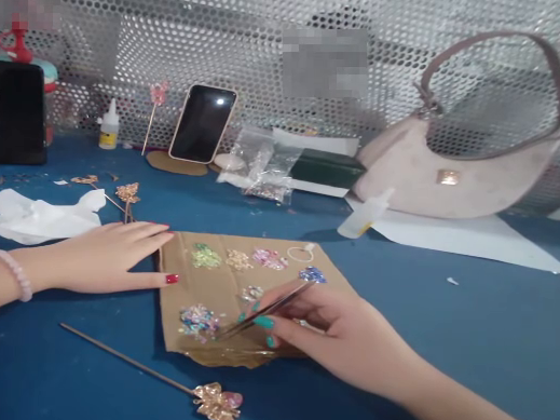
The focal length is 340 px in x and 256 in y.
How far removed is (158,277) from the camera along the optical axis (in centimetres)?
27.7

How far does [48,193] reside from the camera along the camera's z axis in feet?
1.173

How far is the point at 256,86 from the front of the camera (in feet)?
4.501

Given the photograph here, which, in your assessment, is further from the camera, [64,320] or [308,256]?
[308,256]

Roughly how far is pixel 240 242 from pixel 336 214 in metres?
0.217

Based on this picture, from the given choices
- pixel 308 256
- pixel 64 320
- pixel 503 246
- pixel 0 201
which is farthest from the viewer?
pixel 503 246

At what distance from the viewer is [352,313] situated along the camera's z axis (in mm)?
244

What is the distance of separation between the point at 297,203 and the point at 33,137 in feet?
1.321

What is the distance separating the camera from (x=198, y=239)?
1.220ft

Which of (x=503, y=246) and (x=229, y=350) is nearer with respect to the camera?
(x=229, y=350)

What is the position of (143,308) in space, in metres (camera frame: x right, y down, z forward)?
(-0.107, 0.110, 0.258)

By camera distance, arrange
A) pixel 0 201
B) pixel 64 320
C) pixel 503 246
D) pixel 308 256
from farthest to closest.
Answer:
pixel 503 246 → pixel 308 256 → pixel 0 201 → pixel 64 320

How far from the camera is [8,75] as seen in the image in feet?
1.170

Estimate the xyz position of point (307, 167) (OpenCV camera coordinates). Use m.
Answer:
(0.036, -0.085, 0.578)

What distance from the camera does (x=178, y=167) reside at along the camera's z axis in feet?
1.767

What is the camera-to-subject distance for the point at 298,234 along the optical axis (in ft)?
1.570

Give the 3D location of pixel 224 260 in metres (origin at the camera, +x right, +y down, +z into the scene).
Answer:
(-0.054, 0.069, 0.353)

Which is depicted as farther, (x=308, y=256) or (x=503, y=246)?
(x=503, y=246)

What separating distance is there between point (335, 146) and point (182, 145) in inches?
20.11

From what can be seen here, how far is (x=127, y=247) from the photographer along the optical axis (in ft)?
0.946

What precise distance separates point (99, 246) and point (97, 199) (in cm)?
9.5

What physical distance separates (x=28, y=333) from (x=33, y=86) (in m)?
0.403

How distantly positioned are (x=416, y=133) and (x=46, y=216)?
1.710 ft
